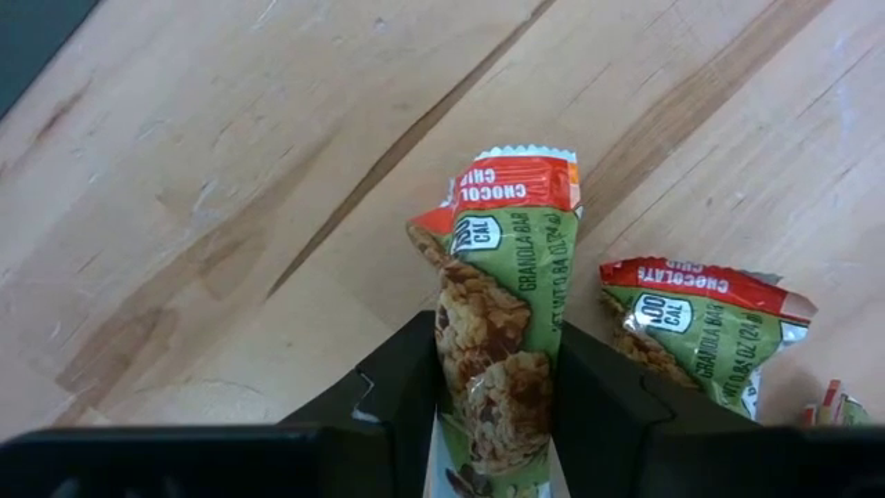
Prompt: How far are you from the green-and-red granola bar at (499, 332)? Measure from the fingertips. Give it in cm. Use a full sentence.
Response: The green-and-red granola bar at (499, 332) sits 2.8 centimeters from the gripper's fingertips.

